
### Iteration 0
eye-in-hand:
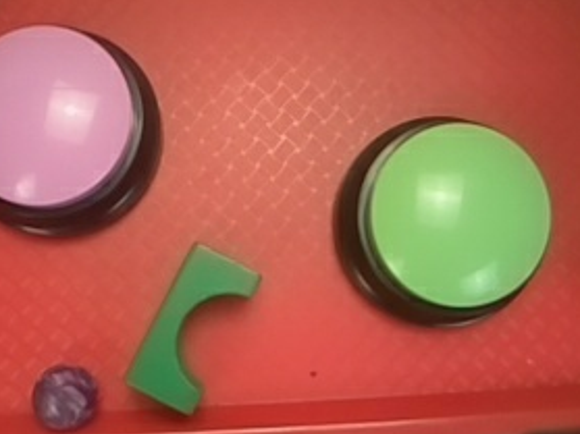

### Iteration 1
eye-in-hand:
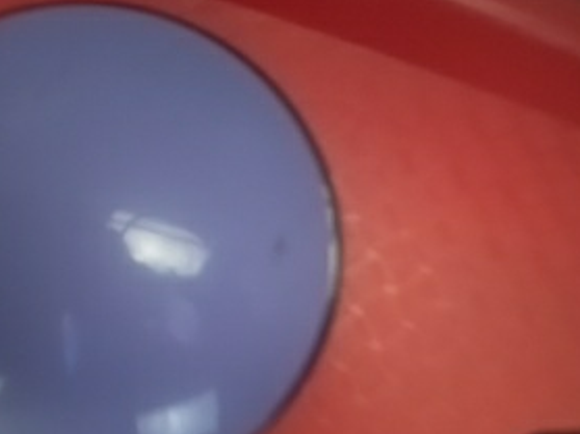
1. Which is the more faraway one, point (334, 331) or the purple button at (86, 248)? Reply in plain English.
Between point (334, 331) and the purple button at (86, 248), the more distant from the lens is point (334, 331).
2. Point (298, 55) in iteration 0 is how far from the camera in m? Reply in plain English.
The depth of point (298, 55) in iteration 0 is 0.311 metres.
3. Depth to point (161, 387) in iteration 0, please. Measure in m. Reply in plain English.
The camera sees point (161, 387) in iteration 0 at a depth of 0.268 metres.
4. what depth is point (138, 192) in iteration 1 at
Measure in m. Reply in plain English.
The distance between the lens and point (138, 192) in iteration 1 is 0.097 metres.
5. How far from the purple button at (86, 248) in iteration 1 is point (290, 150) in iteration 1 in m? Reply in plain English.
The real-world distance between point (290, 150) in iteration 1 and the purple button at (86, 248) in iteration 1 is approximately 0.033 metres.
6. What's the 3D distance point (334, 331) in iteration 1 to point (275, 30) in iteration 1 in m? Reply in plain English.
distance from point (334, 331) in iteration 1 to point (275, 30) in iteration 1 is roughly 0.061 metres
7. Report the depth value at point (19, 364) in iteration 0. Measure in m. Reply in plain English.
The camera is separated from point (19, 364) in iteration 0 by 0.278 metres.
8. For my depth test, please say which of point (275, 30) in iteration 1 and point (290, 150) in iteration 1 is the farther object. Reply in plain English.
Comparing how far point (275, 30) in iteration 1 and point (290, 150) in iteration 1 are from the camera, the farther is point (275, 30) in iteration 1.
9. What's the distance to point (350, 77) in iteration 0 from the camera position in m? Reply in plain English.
The photo places point (350, 77) in iteration 0 at a depth of 0.312 metres.
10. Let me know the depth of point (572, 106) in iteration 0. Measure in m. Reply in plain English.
The photo places point (572, 106) in iteration 0 at a depth of 0.320 metres.
